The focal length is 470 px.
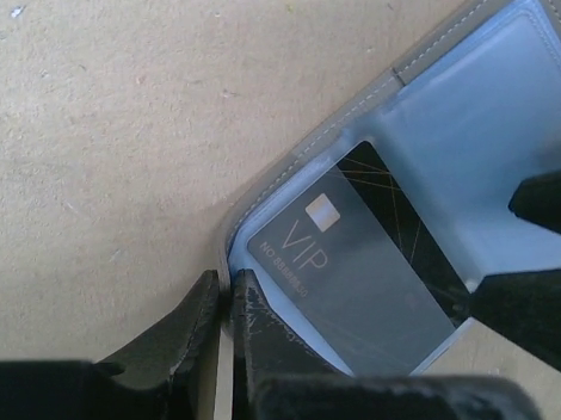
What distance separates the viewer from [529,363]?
210mm

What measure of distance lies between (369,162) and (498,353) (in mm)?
109

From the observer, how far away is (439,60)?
161 millimetres

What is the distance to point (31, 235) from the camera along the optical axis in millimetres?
140

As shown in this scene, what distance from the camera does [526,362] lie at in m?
0.209

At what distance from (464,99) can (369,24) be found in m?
0.042

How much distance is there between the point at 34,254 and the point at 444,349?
0.153m

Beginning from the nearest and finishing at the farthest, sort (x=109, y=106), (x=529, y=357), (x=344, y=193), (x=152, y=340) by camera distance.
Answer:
(x=152, y=340) < (x=109, y=106) < (x=344, y=193) < (x=529, y=357)

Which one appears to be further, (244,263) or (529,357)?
(529,357)

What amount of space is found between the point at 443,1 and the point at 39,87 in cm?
13.5

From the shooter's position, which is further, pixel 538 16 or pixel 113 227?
pixel 538 16

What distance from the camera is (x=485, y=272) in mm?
178

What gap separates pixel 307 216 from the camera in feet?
0.518

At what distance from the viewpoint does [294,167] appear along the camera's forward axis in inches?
6.16

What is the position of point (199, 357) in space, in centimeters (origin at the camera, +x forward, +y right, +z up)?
(8.0, -1.4, -2.6)

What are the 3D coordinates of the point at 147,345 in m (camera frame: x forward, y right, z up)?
(0.084, -0.025, -0.025)

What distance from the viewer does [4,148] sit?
13.2 centimetres

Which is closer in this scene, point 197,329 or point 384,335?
point 197,329

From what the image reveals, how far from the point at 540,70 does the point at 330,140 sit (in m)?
0.080

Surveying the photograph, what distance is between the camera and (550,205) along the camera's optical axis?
135 mm

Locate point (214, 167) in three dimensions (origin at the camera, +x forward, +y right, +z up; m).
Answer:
(0.151, -0.022, 0.014)

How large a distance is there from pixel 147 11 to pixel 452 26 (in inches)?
4.03

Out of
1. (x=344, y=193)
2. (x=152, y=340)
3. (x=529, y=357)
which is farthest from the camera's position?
(x=529, y=357)
